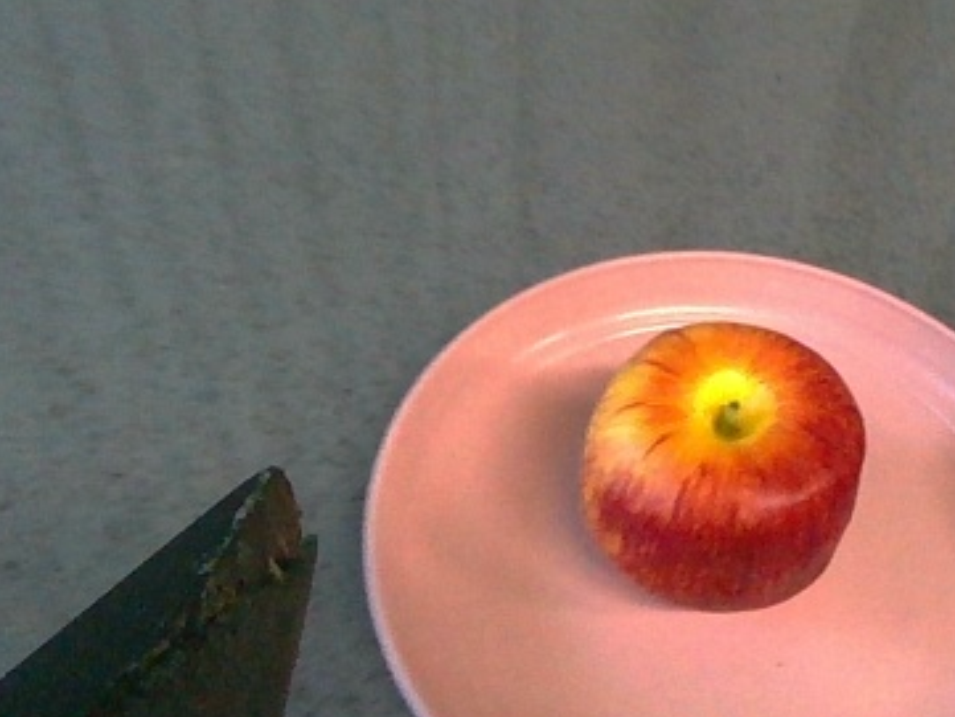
Input: Tell me if the apple @ x=726, y=432 is wider than 0.1m.
a. No b. Yes
Output: a
Input: What's the camera's distance to the apple @ x=726, y=432?
a. 0.249m b. 1.717m c. 0.902m d. 0.474m
Output: a
